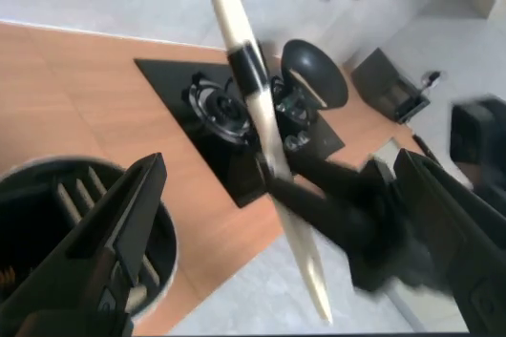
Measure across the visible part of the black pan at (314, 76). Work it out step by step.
Actual size ≈ 26.6 cm
Opposite edges: (285, 47), (343, 105)
Size in pixels = √((343 − 285)² + (105 − 47)²) = 82 px
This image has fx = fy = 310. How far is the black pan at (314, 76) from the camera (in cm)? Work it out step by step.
Depth = focal length × actual size ÷ size in pixels = 310 × 26.6 ÷ 82 = 100.6 cm
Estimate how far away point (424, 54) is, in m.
1.857
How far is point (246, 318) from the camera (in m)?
1.418
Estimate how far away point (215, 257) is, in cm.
53.5
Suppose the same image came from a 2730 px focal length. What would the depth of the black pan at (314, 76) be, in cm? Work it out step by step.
Depth = focal length × actual size ÷ size in pixels = 2730 × 26.6 ÷ 82 = 885.6 cm
